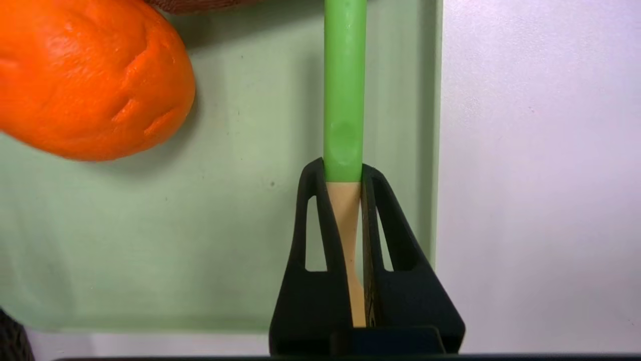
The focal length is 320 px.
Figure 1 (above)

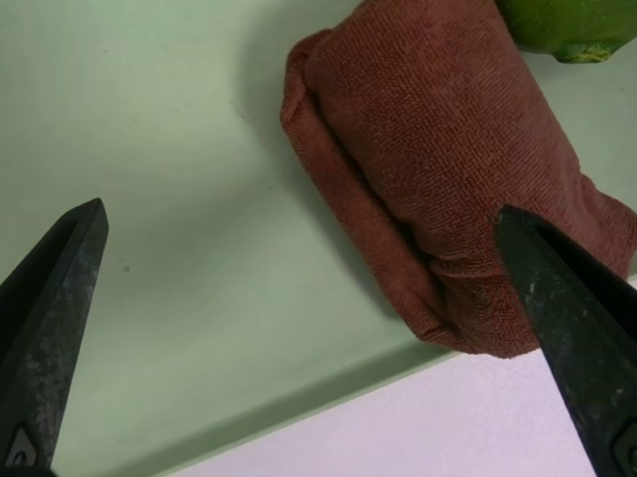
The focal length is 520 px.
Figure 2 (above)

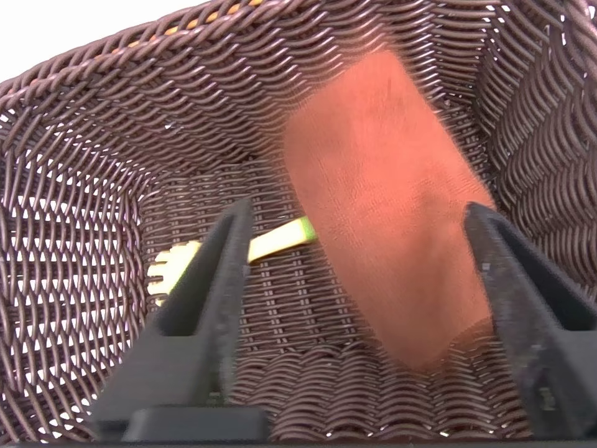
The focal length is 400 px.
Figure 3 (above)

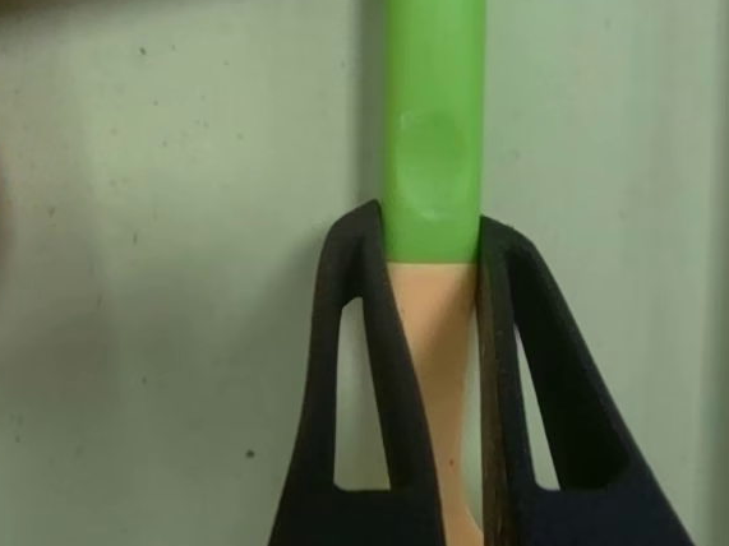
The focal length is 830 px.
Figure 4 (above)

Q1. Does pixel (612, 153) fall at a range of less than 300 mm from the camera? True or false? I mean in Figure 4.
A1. True.

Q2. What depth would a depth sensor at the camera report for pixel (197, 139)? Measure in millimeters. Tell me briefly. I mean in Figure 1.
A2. The camera sees pixel (197, 139) at a depth of 179 mm.

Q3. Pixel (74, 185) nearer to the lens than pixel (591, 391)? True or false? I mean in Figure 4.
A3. False.

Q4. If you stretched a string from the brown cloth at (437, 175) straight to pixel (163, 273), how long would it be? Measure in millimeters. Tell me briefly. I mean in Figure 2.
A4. Going straight from the brown cloth at (437, 175) to pixel (163, 273) covers 118 mm.

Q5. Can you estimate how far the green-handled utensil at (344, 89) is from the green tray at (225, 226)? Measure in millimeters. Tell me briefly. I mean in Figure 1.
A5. Between the green tray at (225, 226) and the green-handled utensil at (344, 89), the distance is 119 mm.

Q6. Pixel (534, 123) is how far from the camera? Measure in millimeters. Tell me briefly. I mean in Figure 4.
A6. Pixel (534, 123) appears at a camera distance of 128 mm.

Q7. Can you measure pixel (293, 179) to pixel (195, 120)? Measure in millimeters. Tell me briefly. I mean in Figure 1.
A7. As the crow flies, pixel (293, 179) to pixel (195, 120) is 63 mm.

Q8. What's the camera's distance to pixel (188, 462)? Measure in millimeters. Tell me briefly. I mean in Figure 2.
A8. The depth of pixel (188, 462) is 225 mm.

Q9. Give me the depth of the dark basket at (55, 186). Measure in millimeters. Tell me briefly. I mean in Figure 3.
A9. The distance between the lens and the dark basket at (55, 186) is 244 mm.

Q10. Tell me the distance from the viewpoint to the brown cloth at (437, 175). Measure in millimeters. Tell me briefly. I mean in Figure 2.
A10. The distance from the camera to the brown cloth at (437, 175) is 161 mm.

